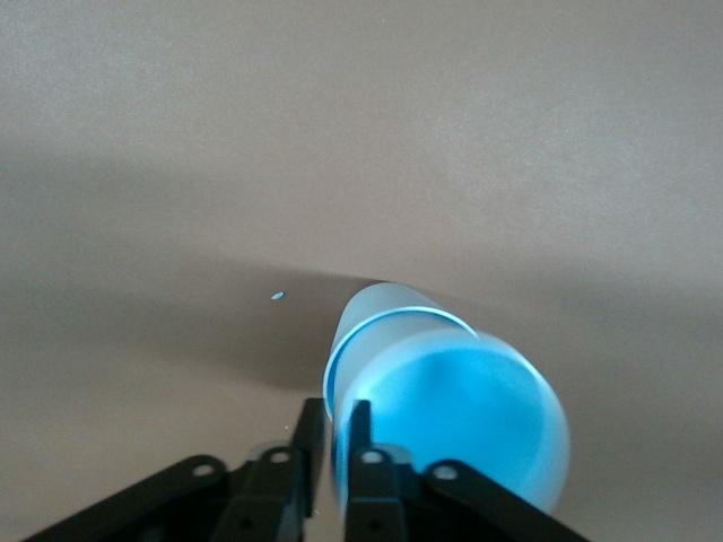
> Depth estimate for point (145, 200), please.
The range from the camera to point (145, 200) is 24.3 cm.
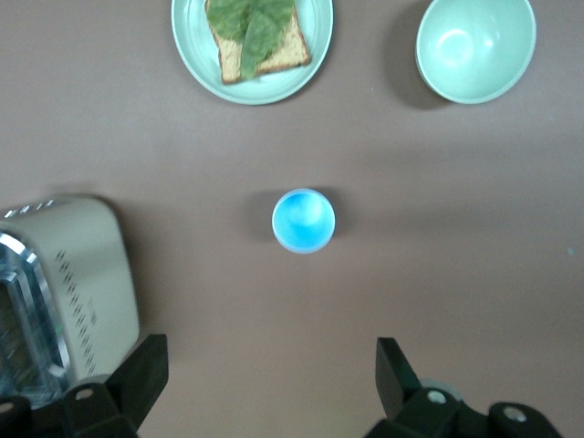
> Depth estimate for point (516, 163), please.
The range from the camera to point (516, 163) is 49.0 cm.
